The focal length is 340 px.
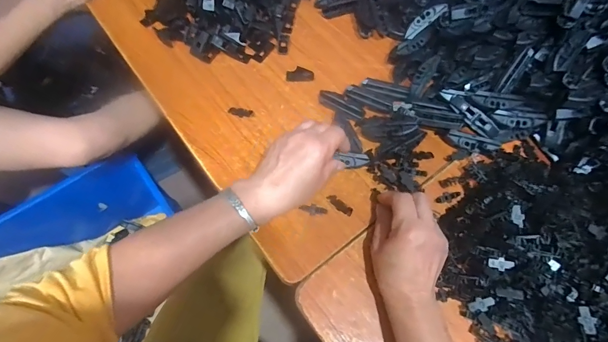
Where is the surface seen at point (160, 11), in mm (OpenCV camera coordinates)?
(-239, -265, 566)

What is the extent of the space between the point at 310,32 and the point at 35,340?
1.688 ft

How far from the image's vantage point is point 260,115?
0.486 m

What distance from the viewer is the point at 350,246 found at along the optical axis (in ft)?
1.337

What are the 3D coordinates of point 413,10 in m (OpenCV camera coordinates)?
(0.163, -0.238, 0.505)

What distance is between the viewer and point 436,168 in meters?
0.456

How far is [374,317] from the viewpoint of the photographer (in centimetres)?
37.5

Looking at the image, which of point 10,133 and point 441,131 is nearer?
point 441,131

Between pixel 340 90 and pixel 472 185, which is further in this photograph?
pixel 340 90

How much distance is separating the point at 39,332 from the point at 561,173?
1.818 feet

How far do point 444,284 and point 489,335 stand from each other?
0.219 ft

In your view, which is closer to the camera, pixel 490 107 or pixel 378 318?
pixel 378 318

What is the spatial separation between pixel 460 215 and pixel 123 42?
555 mm

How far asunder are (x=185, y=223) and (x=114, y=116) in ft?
1.263

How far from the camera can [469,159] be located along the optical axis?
45.7 centimetres

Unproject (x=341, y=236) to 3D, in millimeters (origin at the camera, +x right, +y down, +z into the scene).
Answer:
(46, 79, 413)

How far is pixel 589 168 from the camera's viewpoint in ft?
1.314

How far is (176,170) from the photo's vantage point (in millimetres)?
1005

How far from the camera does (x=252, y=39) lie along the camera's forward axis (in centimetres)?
54.2

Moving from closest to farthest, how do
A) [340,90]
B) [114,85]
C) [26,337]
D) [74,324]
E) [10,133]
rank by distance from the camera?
1. [26,337]
2. [74,324]
3. [340,90]
4. [10,133]
5. [114,85]

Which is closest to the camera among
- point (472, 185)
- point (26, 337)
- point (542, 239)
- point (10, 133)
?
point (26, 337)

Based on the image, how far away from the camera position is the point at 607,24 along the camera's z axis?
16.16 inches

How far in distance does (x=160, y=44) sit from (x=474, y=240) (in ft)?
1.748
